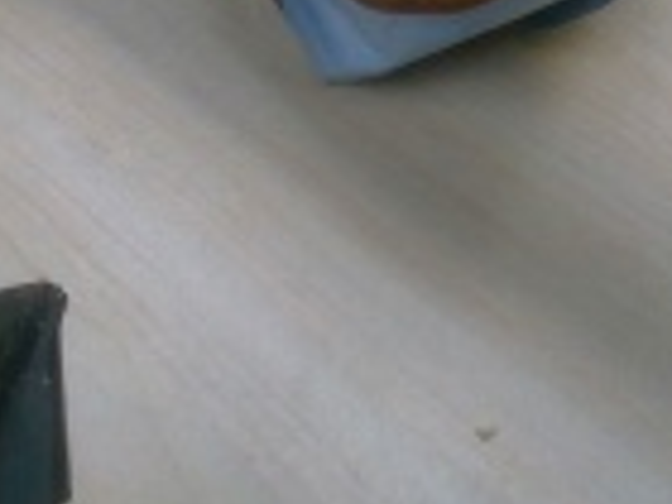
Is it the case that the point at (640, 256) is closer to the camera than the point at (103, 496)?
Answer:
No.
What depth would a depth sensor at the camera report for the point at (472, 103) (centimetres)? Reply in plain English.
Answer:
Its depth is about 17.1 cm.
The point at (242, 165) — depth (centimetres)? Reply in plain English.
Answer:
The point at (242, 165) sits about 16.4 cm away.
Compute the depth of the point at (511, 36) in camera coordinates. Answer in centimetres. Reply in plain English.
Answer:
I'd estimate 17.9 cm.
